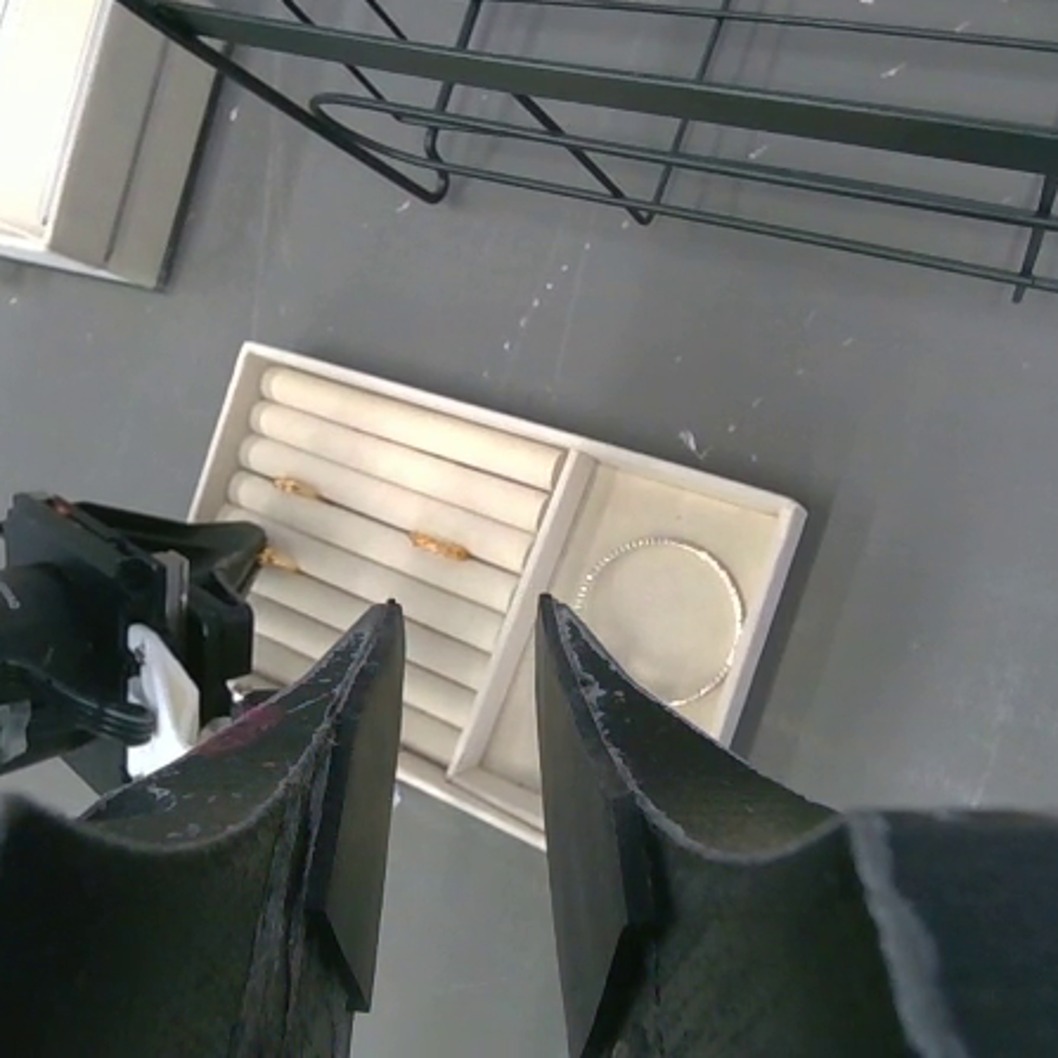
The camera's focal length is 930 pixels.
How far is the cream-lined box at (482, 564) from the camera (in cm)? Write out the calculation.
Actual size ≈ 13.4 cm
Edges: (415, 784), (526, 422)
Apparent size = √((526 - 415)² + (784 - 422)²) = 379 px
Distance = focal length × actual size / apparent size = 930 × 13.4 / 379 = 32.9 cm
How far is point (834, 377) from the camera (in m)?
0.310
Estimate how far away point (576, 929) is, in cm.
8.7
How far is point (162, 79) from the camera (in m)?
0.409
